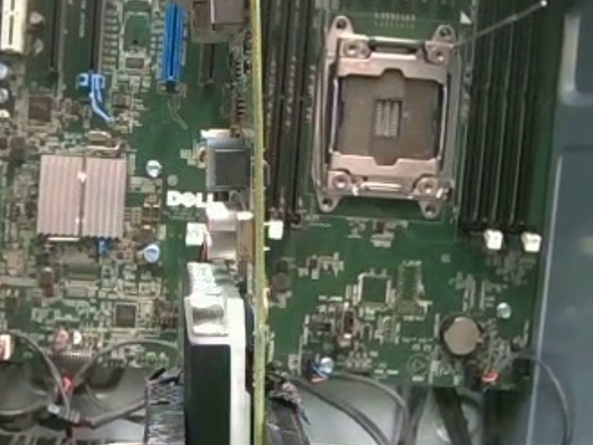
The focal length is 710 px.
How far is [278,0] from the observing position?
366 mm

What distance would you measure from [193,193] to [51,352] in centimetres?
11.3

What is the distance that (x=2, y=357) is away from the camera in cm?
35.7

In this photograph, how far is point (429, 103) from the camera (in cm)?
38.8

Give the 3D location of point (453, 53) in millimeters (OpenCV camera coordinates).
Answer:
(81, -90, 386)

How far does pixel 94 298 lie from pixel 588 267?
0.247 m

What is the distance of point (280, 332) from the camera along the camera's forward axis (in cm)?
38.9

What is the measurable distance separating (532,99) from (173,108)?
192mm

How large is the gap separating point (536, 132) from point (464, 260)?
7.8 cm

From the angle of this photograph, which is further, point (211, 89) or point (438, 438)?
point (438, 438)

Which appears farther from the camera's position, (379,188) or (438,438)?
(438,438)

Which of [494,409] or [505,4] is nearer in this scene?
[505,4]

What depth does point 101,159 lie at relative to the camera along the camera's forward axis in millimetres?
359

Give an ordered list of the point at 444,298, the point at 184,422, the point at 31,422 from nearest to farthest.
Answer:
the point at 184,422
the point at 31,422
the point at 444,298

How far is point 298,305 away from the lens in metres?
0.389

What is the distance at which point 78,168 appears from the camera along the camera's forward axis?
35.4 cm

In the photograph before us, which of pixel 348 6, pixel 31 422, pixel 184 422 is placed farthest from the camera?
pixel 348 6

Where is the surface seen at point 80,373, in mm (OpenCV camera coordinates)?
(-113, 79, 363)

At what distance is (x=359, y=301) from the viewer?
0.395 m

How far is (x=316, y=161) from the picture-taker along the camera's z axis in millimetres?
379

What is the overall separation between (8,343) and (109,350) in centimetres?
5.3

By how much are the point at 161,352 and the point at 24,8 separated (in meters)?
0.193

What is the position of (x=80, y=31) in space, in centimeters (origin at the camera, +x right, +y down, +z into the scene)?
(-11.1, -9.9, 35.1)
